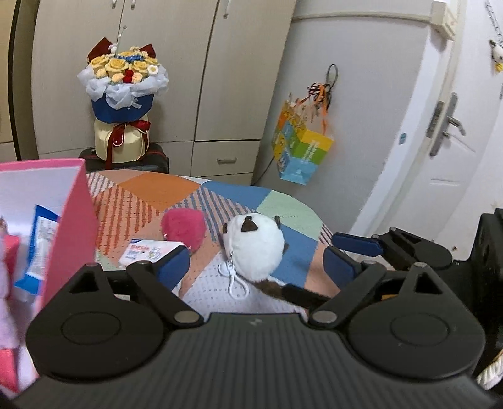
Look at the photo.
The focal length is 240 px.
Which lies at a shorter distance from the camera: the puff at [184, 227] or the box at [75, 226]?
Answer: The box, by the look of it.
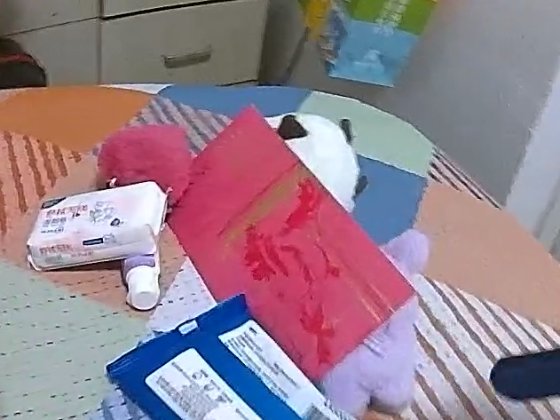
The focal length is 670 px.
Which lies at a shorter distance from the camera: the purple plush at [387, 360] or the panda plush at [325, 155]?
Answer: The purple plush, by the look of it.
